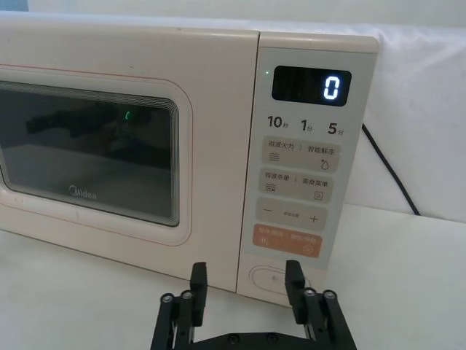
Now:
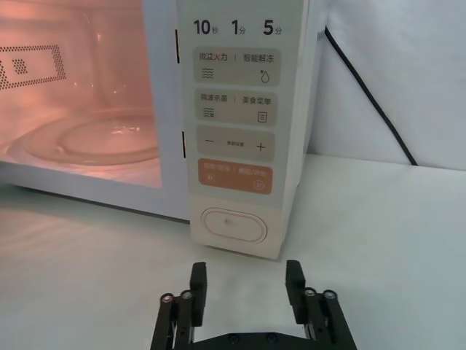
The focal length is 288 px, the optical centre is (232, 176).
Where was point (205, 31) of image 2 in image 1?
[277, 125]
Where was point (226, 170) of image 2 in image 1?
[279, 235]
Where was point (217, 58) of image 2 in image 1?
[284, 146]
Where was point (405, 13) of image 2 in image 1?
[412, 86]
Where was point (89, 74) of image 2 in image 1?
hidden
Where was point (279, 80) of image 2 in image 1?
[337, 169]
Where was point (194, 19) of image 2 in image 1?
[269, 115]
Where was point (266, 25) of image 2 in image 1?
[331, 126]
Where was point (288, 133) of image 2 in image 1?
[340, 210]
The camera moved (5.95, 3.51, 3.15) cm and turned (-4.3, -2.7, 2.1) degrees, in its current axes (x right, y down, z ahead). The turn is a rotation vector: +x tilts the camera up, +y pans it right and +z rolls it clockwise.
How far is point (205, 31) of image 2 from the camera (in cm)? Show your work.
In image 1: (277, 125)
Lens distortion: small
Without the rotation = (277, 125) rotated by (4.3, 2.7, -2.1) degrees = (290, 100)
Parallax in x = 290 - 205 = 85 px
Pixels from centre = 290 - 232 = 58 px
Depth = (focal length × move right - pixels from centre × move ahead) / parallax = (288 × 5.95 - 58 × 3.15) / 85 = (1713.6 - 182.7) / 85 = 1530.9 / 85 = 18.0 cm
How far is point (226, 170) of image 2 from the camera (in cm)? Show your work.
In image 1: (279, 235)
Lens distortion: small
Without the rotation = (279, 235) rotated by (4.3, 2.7, -2.1) degrees = (294, 211)
Parallax in x = 294 - 226 = 68 px
Pixels from centre = 294 - 232 = 62 px
Depth = (focal length × move right - pixels from centre × move ahead) / parallax = (288 × 5.95 - 62 × 3.15) / 68 = (1713.6 - 195.3) / 68 = 1518.3 / 68 = 22.3 cm
